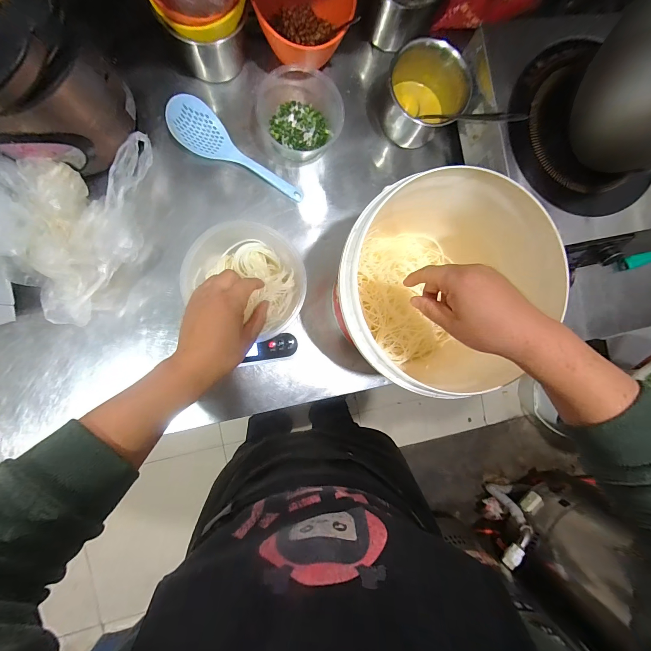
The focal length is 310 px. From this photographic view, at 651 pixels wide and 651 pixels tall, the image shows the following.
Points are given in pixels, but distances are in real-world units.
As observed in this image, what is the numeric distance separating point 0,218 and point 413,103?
686 millimetres

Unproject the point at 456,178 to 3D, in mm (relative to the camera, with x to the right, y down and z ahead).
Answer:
(159, -178, 373)

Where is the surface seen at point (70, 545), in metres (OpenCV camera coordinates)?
(-0.212, 0.182, 0.255)

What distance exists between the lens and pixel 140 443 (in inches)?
11.37

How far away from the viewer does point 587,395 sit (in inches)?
10.28

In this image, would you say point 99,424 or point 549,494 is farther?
point 549,494

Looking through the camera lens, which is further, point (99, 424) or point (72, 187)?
point (72, 187)

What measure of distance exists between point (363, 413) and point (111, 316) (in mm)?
1089

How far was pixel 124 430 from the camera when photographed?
11.04 inches

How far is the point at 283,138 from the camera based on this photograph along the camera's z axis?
0.55 meters

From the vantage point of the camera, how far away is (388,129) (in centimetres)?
59.0

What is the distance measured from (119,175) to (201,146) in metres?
0.14

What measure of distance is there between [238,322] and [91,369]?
1.152ft

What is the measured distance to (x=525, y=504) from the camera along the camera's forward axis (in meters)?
1.30

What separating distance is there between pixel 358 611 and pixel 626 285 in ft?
2.69

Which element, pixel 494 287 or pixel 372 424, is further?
pixel 372 424

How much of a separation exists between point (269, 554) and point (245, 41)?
0.74 metres

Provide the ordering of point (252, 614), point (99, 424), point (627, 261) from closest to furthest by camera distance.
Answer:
point (252, 614), point (99, 424), point (627, 261)

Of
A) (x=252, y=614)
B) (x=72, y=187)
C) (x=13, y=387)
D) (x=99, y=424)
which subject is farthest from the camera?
(x=13, y=387)

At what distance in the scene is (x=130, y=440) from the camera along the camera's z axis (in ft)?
0.93

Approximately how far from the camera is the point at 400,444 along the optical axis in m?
1.38

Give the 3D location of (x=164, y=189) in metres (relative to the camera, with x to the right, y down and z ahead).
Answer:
(-0.281, -0.237, 0.536)

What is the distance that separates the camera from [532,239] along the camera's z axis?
0.39m
